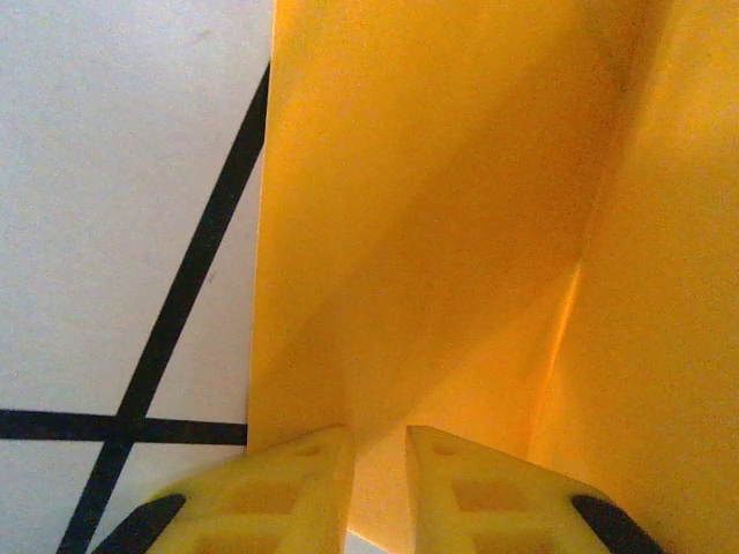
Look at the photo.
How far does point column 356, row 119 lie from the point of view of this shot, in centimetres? Depth: 6.8 centimetres.
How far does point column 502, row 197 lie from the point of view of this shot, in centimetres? Depth: 8.7 centimetres.
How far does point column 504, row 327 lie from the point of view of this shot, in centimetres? Depth: 9.8 centimetres.
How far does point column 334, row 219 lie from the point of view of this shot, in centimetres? Depth: 7.1 centimetres.
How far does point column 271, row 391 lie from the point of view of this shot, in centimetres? Depth: 7.5 centimetres.
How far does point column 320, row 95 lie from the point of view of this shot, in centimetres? Depth: 6.4 centimetres.
